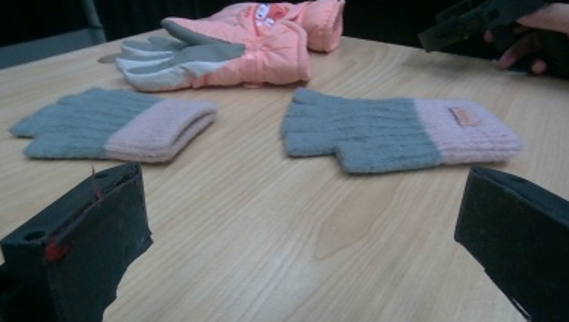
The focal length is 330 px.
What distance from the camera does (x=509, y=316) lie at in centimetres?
13.8

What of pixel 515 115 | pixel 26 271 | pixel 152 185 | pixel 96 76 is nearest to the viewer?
pixel 26 271

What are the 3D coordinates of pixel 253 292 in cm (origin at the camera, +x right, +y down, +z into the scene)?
(-1.4, 5.9, 14.6)

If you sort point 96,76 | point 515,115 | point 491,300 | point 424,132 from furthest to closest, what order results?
point 96,76, point 515,115, point 424,132, point 491,300

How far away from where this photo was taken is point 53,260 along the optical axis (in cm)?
5.6

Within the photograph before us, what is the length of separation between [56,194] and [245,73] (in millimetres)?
193

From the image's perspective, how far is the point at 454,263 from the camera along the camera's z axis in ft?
0.52

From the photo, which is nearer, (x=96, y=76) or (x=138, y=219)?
(x=138, y=219)

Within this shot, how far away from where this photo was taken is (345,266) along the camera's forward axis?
6.20 inches

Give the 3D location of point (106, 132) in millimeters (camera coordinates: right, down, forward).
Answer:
(-135, -22, 243)

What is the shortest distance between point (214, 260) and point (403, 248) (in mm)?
95

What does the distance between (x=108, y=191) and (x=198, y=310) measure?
3.37 inches

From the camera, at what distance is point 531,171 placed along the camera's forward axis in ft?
0.72

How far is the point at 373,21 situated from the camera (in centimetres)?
57.0

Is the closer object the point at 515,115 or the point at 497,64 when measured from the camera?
the point at 515,115

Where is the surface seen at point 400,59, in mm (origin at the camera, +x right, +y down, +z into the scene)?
(141, -124, 409)

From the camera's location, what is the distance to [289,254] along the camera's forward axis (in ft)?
0.54

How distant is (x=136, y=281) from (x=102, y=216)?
3.73 inches

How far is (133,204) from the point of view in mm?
84

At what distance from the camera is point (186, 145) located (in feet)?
0.81

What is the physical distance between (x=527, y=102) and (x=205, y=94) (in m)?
0.30

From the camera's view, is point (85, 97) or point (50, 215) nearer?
point (50, 215)

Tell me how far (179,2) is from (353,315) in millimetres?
1694
